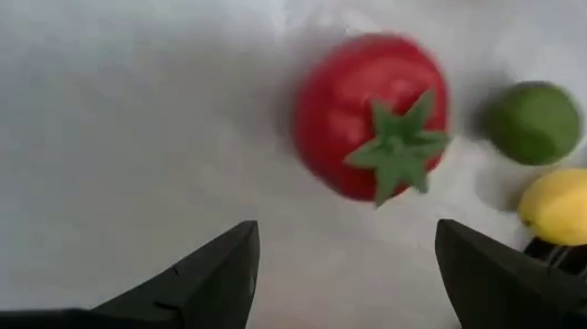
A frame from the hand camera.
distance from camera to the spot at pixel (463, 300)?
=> 3 in.
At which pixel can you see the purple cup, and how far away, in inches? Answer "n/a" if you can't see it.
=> n/a
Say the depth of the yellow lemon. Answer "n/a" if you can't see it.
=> 9 in.
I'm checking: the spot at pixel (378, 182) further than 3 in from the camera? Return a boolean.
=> True
